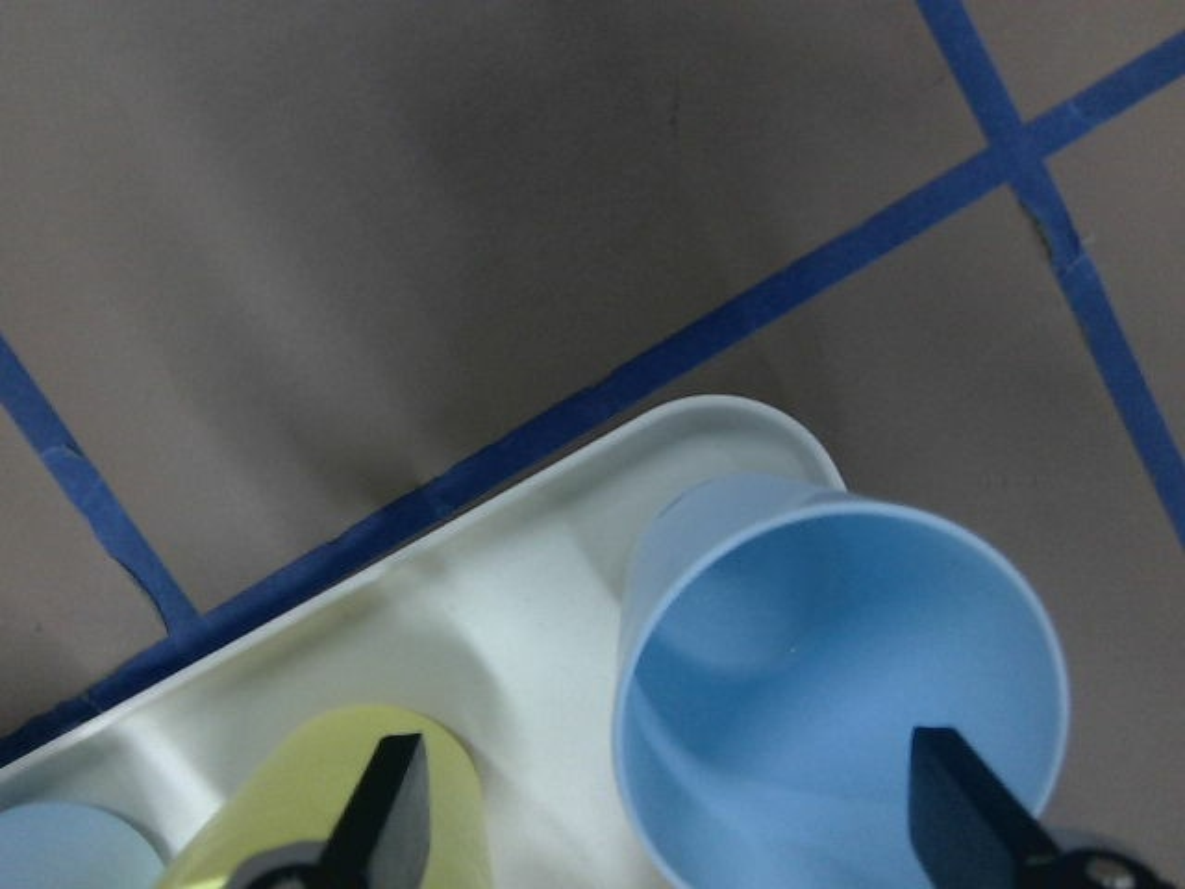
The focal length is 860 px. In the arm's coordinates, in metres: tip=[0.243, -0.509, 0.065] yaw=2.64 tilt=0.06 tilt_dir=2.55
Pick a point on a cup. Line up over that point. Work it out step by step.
Cup: pixel (804, 621)
Spot straight below the gripper: (658, 736)
Gap right in the image ≈ 0.045 m
Gap up in the image ≈ 0.004 m
Image right, in the arm's axes = (cos(yaw), sin(yaw)) = (cos(2.64), sin(2.64)) = (-0.877, 0.481)
Image up, in the arm's axes = (-sin(yaw), cos(yaw)) = (-0.481, -0.877)
Move = gap right * image right + gap up * image up = 0.045 * (-0.877, 0.481) + 0.004 * (-0.481, -0.877) = (-0.041, 0.018) m
Target = tip + move = (0.243, -0.509) + (-0.041, 0.018) = (0.202, -0.491) m
Length of the move = sqrt((-0.041)^2 + 0.018^2) = 0.045 m
Lined up before moving (within 0.02 m)? 0.045 >= 0.02, so no
